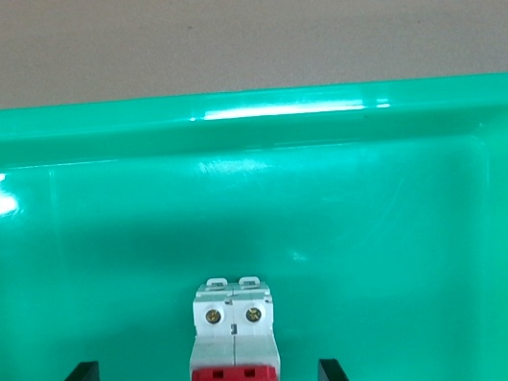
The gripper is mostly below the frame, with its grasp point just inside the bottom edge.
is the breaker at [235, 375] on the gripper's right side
Yes
